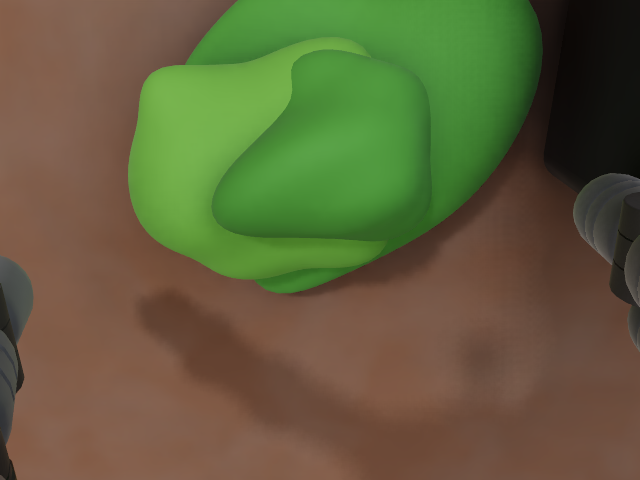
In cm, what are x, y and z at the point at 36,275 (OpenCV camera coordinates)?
(-11.6, 1.4, 23.7)

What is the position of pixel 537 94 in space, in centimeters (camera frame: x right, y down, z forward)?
(8.3, -5.5, 22.0)

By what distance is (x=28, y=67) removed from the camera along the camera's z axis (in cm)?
20.8

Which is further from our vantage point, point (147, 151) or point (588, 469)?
point (588, 469)

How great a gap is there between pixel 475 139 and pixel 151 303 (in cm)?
14.8

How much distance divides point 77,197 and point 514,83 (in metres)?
0.164

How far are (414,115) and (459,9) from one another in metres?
0.037

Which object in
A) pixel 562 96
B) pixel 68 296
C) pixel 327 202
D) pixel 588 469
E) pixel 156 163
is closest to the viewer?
pixel 327 202

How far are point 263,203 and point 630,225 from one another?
8.0cm

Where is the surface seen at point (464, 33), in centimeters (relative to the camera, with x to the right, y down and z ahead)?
(4.0, -5.7, 16.1)

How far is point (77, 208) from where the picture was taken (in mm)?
227

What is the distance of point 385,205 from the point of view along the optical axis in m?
0.141

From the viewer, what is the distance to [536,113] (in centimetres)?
22.3

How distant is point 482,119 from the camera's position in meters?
0.170

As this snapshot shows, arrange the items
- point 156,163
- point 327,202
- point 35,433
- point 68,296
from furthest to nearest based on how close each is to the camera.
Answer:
1. point 35,433
2. point 68,296
3. point 156,163
4. point 327,202

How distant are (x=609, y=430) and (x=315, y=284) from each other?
0.171m

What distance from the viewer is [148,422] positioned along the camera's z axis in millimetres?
265

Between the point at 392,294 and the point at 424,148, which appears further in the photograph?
the point at 392,294

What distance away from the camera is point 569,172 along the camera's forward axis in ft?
0.661

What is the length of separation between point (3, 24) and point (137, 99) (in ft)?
0.166

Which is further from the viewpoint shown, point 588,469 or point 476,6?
point 588,469

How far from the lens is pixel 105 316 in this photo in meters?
0.245

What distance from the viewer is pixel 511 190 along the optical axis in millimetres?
234
